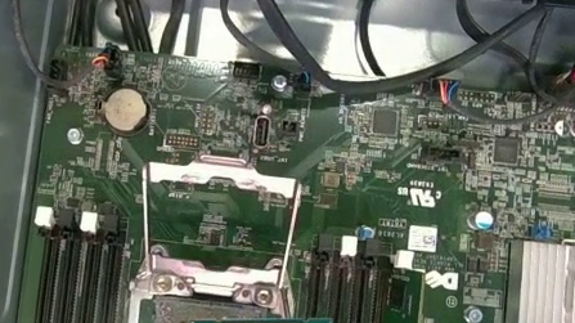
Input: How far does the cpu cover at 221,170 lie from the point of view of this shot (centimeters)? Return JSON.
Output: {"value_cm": 24.0}
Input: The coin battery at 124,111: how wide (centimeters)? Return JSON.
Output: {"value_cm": 2.2}
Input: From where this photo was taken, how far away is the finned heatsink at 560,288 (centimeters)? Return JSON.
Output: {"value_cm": 22.3}
